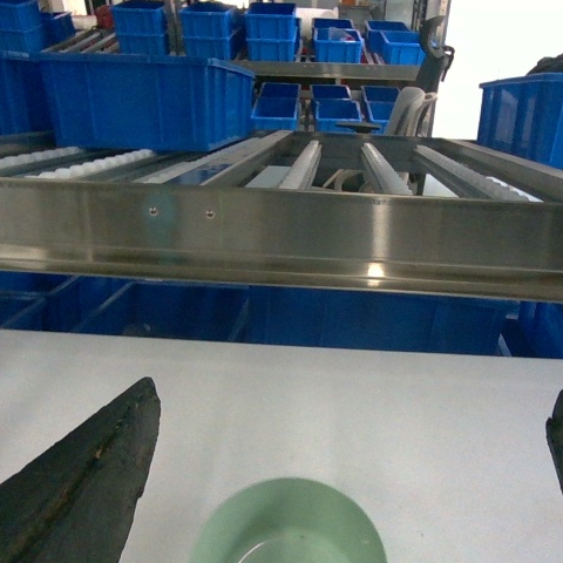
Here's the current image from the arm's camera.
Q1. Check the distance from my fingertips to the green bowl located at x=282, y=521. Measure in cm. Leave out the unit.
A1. 27

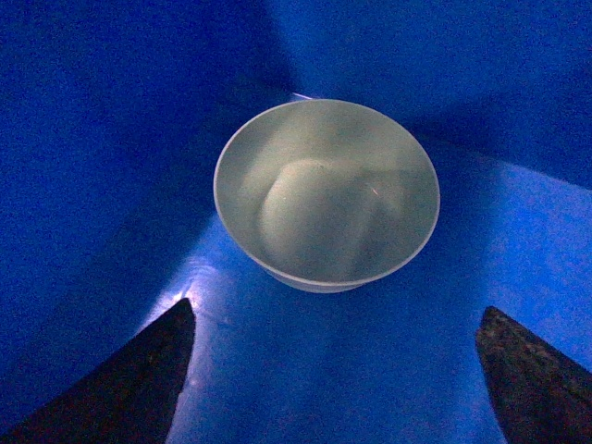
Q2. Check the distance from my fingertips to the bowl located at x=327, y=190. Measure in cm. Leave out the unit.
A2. 16

